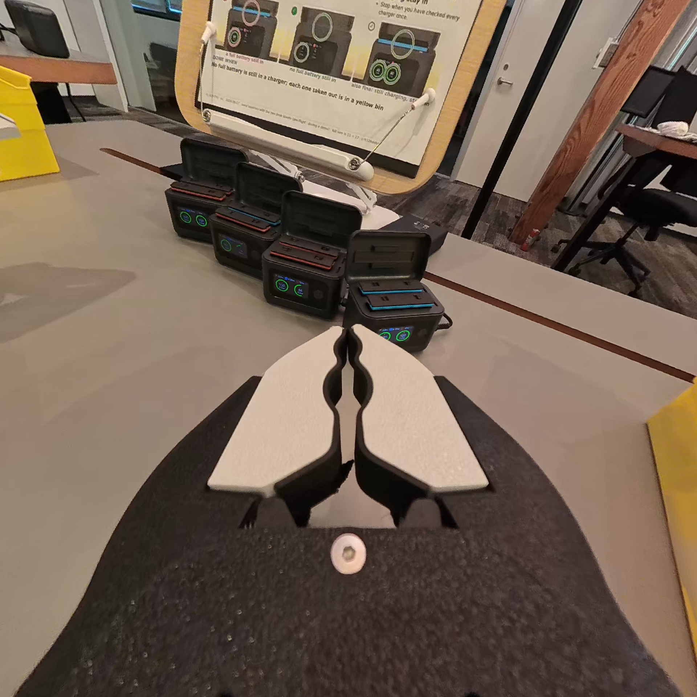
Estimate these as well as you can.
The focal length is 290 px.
Question: please estimate depth for point (x=343, y=291)
Answer: About 283 mm from the camera.

Question: please estimate depth for point (x=49, y=174)
Answer: About 403 mm from the camera.

Question: please estimate depth for point (x=190, y=74)
Answer: About 348 mm from the camera.

Question: please estimate depth for point (x=296, y=106)
Answer: About 315 mm from the camera.

Question: please estimate depth for point (x=596, y=183)
Answer: About 3208 mm from the camera.

Question: please estimate depth for point (x=648, y=280)
Answer: About 2280 mm from the camera.

